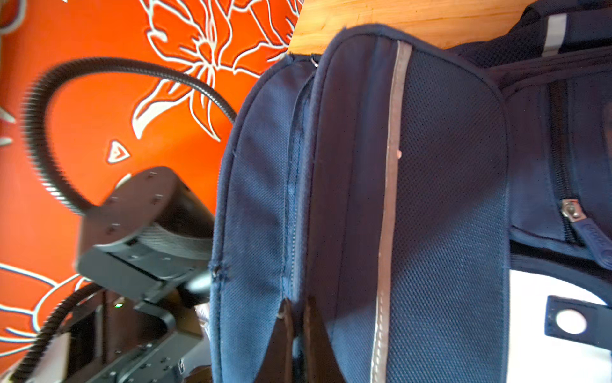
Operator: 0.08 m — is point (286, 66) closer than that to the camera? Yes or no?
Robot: No.
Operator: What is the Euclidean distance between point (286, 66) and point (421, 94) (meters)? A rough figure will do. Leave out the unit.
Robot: 0.08
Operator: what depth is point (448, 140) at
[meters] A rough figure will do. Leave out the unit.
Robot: 0.13
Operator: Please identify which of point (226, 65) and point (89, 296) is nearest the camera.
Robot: point (89, 296)
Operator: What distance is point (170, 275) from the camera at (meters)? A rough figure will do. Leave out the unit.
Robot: 0.15
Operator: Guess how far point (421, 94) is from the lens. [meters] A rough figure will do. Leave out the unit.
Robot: 0.13
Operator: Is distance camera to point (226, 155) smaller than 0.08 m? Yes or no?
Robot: No.
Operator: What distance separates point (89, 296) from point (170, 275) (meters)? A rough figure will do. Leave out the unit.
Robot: 0.10
